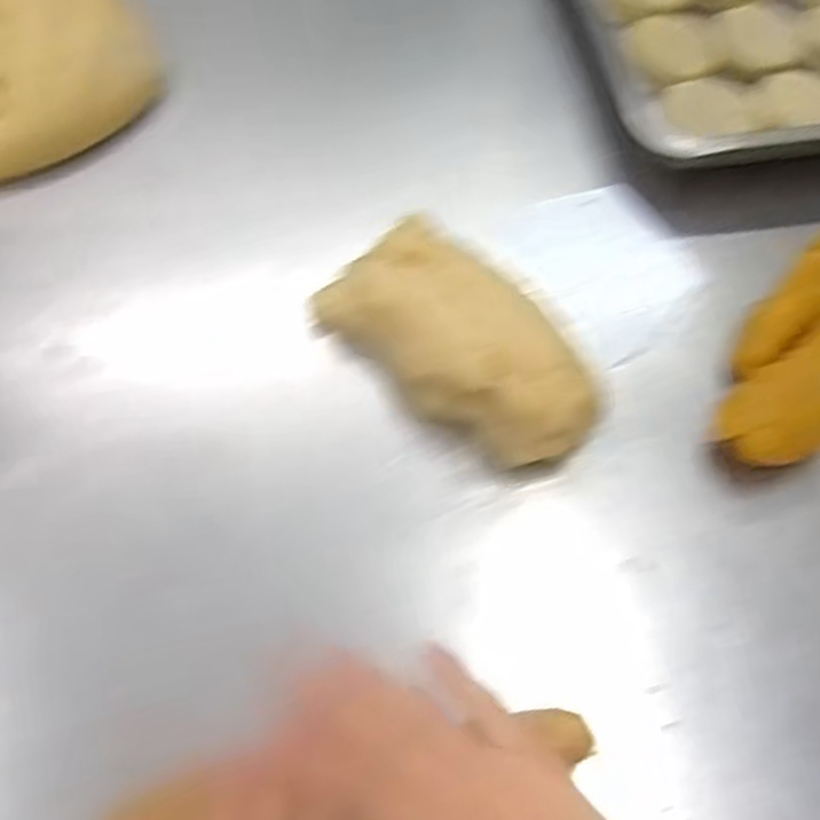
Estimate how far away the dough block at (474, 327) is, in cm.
50.3
